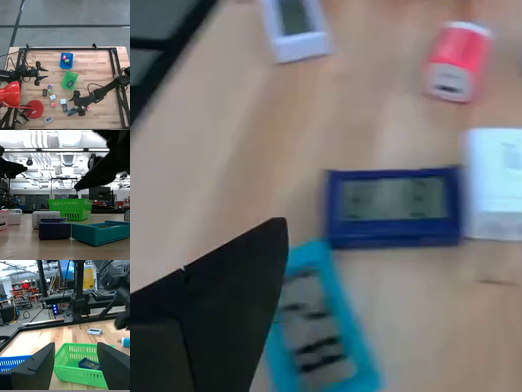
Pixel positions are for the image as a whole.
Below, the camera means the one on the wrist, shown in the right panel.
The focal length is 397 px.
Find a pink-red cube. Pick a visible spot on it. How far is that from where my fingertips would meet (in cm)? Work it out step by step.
Where the fingertips would meet: pixel (416, 237), depth ≈ 10.9 cm
Pink-red cube: pixel (457, 61), depth ≈ 20.7 cm
Ahead = object depth − fingertip depth = 20.7 − 10.9 = 9.8 cm
Right of the fingertips ≈ 3.1 cm
Down from the fingertips ≈ -7.5 cm
Total distance = √(ahead² + right² + down²) = √(9.8² + 3.1² + (-7.5)²) = 12.7 cm
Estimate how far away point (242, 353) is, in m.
0.078
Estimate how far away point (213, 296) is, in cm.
6.7
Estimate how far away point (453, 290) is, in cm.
16.8
